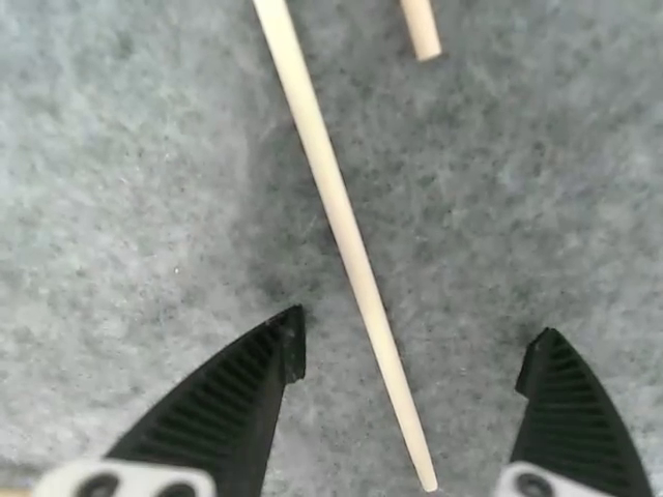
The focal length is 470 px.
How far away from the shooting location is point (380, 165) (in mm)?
104

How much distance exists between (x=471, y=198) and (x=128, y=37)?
3.20 inches

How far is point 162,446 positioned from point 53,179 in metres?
0.070

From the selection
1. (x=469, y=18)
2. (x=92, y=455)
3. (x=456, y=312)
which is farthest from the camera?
(x=92, y=455)

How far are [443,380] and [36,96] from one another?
4.69 inches

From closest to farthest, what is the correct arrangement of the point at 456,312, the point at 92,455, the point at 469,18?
1. the point at 469,18
2. the point at 456,312
3. the point at 92,455

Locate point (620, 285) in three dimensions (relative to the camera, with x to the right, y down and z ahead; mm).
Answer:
(67, 9, 113)

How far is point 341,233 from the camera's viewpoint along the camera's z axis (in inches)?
4.24

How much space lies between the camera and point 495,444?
13.2cm

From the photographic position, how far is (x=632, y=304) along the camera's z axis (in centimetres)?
11.4

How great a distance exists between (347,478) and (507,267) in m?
0.078

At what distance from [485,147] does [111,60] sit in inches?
3.24

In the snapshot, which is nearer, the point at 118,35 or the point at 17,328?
the point at 118,35

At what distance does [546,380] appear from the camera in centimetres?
10.0

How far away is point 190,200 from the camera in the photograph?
0.361 feet

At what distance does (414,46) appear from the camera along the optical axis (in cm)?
9.5

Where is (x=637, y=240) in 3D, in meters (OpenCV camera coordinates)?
(0.068, -0.002, 0.108)

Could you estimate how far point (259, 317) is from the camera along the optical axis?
119 mm

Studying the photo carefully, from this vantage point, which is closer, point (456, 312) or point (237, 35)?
point (237, 35)

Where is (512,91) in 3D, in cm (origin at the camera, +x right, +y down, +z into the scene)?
(3.5, -3.3, 9.8)

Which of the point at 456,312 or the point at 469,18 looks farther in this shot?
the point at 456,312

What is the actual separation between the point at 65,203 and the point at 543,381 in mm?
116

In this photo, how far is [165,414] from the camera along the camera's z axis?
0.084 meters
